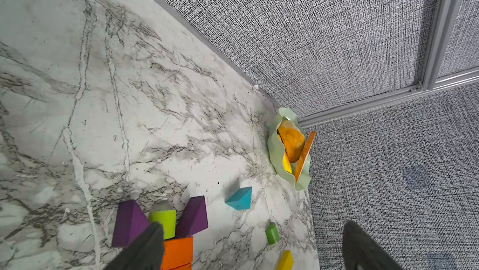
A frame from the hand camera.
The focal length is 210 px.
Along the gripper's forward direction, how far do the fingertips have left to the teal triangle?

The teal triangle: 8.2 inches.

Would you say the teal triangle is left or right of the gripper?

Confirmed: left.

